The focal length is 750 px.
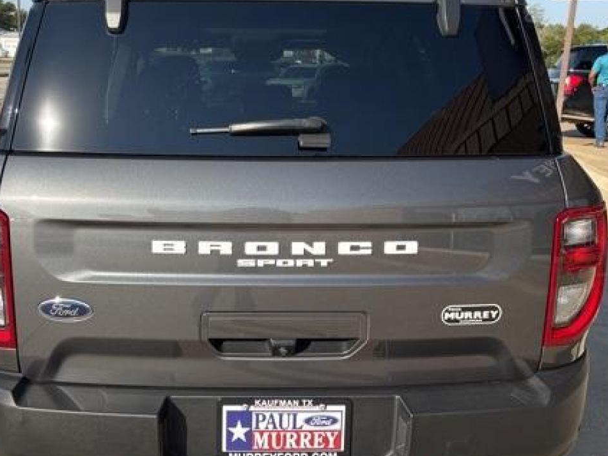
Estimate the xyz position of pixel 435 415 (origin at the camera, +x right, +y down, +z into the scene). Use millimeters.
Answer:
(362, 517, 2110)

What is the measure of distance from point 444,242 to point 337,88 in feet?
1.79

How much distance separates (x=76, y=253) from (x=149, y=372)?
1.29 ft

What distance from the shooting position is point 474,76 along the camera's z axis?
2.24 meters

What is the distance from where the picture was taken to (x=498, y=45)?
227cm

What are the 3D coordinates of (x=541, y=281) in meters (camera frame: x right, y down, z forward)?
(0.67, 0.15, 2.18)

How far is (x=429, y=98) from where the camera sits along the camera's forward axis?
221 cm

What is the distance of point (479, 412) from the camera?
2.14 m

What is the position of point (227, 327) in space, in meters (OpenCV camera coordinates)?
(-0.21, 0.27, 2.06)

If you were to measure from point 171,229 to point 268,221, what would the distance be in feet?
0.86

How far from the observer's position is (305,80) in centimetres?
223

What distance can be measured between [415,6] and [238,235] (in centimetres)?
88

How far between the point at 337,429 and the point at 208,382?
0.39 meters

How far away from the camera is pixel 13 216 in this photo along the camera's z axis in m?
1.99

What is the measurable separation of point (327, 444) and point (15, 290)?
0.98 meters

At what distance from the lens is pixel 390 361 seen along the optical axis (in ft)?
7.06

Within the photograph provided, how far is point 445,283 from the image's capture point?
6.92 feet

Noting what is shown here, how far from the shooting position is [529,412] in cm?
219
